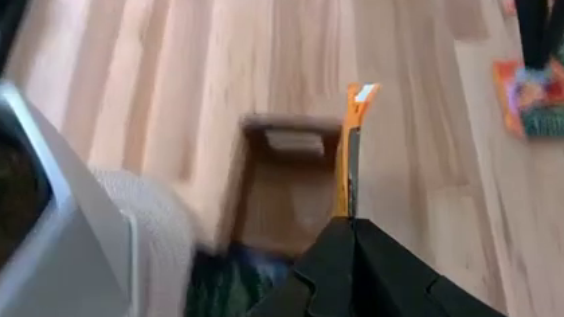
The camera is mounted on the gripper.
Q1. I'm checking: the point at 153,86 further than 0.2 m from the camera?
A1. Yes

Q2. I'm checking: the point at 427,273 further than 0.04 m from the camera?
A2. Yes

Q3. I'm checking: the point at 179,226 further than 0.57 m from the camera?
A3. No

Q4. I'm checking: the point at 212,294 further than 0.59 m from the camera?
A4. No

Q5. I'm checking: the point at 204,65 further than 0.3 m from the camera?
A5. Yes

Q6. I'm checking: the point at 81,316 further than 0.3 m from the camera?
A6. No

